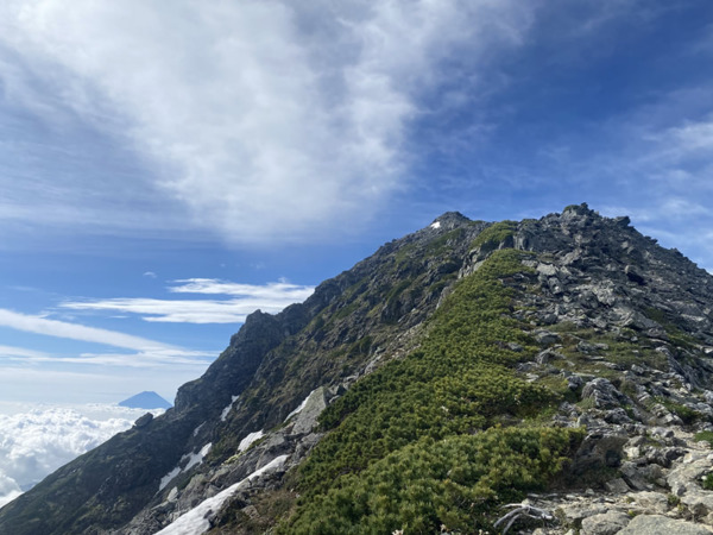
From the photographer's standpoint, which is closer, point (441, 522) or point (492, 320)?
point (441, 522)

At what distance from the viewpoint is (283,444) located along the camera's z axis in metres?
46.0

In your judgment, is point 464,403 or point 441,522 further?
point 464,403

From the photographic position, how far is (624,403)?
26703 mm

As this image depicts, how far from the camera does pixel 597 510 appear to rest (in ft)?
43.8

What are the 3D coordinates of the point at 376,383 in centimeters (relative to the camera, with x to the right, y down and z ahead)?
(257, 1519, 4525)

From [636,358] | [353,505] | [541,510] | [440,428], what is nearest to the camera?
[541,510]

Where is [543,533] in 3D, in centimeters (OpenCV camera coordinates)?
(701, 994, 1292)

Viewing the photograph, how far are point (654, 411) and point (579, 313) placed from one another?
2400 cm

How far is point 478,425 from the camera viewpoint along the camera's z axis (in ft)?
92.7

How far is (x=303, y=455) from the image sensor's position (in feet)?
125

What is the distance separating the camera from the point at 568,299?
53406 millimetres

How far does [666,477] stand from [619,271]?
78324mm

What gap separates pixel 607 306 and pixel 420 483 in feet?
160

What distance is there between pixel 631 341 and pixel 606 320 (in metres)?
7.12

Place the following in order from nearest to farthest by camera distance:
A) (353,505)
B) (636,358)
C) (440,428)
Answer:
(353,505), (440,428), (636,358)

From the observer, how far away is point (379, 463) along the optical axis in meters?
24.7

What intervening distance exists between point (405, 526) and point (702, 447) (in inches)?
743

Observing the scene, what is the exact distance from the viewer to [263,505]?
102 feet

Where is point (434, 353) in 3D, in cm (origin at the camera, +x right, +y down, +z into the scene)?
(1023, 1132, 4534)

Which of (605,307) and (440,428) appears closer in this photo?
(440,428)

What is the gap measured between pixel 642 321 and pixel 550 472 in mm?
38660

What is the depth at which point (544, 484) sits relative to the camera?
55.9 ft
